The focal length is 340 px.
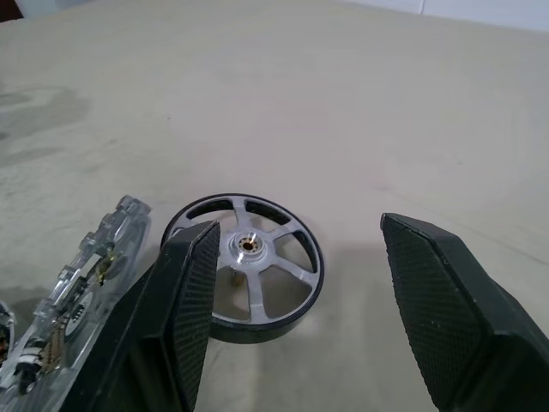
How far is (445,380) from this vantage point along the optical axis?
68 mm

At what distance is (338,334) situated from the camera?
0.482 ft

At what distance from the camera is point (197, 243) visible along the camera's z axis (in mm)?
79

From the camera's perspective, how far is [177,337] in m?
0.063

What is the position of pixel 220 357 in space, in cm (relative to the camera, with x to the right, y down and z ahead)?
(-2.1, 6.4, 14.4)

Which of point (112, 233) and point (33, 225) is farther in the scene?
point (33, 225)

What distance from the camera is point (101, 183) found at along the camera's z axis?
9.03 inches

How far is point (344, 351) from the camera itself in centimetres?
14.1

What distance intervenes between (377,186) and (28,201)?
9.03 inches

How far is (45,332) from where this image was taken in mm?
108

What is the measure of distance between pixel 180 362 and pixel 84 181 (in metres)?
0.206

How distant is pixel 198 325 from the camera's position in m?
0.076

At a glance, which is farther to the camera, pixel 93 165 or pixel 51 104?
pixel 51 104

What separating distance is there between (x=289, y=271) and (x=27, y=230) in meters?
0.161

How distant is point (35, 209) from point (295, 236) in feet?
0.542

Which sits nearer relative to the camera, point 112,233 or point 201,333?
point 201,333

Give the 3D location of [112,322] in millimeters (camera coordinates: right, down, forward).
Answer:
(-29, 21, 62)
